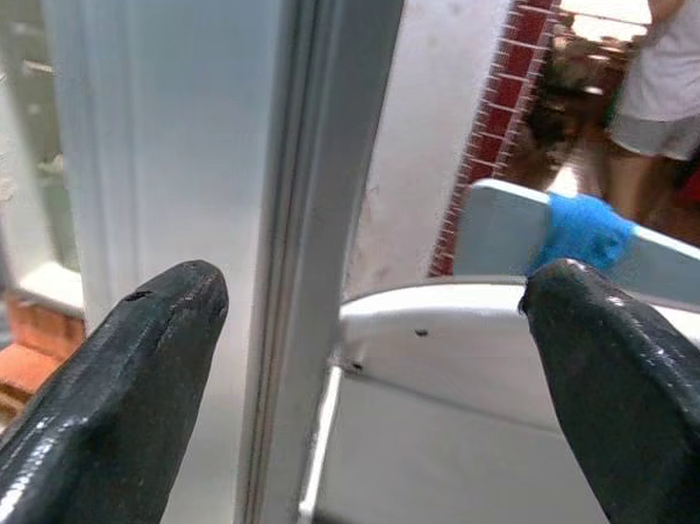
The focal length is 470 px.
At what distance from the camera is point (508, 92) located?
0.79 metres

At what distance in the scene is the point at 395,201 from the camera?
0.94m

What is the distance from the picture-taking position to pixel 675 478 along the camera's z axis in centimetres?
6.2

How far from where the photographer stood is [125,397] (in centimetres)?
6.0

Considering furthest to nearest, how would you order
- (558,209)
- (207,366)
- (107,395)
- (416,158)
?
1. (416,158)
2. (558,209)
3. (207,366)
4. (107,395)

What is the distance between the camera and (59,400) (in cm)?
5.8

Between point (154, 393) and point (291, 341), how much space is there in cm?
15.4

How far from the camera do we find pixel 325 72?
150mm

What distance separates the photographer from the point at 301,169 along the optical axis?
0.548 feet

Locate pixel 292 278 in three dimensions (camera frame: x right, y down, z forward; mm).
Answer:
(-24, 7, 197)

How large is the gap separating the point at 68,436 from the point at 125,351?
13 mm

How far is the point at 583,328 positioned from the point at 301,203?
0.11 meters

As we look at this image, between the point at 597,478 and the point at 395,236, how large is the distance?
0.89m

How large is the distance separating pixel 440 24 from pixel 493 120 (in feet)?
0.60

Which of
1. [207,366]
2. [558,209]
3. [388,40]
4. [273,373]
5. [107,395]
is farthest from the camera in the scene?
[558,209]

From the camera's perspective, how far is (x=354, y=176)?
0.17m

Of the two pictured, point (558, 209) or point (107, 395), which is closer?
point (107, 395)

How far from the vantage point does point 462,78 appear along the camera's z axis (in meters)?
0.81

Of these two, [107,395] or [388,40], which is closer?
[107,395]

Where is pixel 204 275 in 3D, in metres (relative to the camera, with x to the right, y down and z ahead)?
(-0.029, 0.003, 0.092)

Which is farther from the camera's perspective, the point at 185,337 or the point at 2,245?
the point at 2,245

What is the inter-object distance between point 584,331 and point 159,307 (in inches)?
2.79

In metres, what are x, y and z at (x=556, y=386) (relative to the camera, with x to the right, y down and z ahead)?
(0.040, 0.024, 0.091)
